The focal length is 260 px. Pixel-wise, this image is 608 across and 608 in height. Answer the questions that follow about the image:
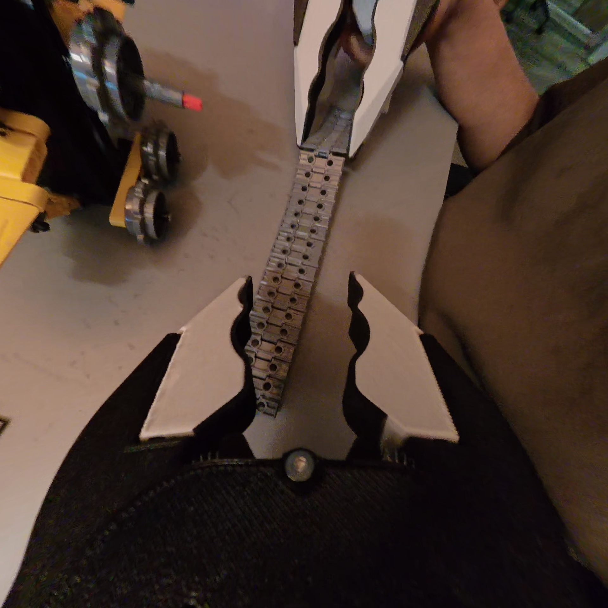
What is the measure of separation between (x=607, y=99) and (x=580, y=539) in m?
0.26

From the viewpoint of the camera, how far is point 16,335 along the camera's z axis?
0.14 m

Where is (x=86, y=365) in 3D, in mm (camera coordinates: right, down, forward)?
(-126, 36, 147)

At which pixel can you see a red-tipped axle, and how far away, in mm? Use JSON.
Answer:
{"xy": [192, 102], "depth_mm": 116}

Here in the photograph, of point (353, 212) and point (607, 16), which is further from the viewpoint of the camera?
point (607, 16)

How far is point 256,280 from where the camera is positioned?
0.622ft

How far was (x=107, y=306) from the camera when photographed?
0.521ft

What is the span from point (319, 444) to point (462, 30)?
0.40 m

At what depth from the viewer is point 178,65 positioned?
225mm

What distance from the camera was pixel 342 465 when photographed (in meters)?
0.05

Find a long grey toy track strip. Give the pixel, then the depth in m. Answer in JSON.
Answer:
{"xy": [306, 230], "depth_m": 0.205}

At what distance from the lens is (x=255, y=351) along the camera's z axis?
0.17m

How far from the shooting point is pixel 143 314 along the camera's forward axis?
163 mm

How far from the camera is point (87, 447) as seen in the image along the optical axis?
0.06 meters

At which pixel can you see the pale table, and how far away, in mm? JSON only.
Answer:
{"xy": [98, 329], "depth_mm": 154}

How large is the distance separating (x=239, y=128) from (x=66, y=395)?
23.3 cm

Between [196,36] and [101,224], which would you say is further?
[196,36]

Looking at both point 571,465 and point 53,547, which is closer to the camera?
point 53,547

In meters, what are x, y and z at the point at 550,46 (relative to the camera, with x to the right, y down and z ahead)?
(2.188, -2.283, 2.261)
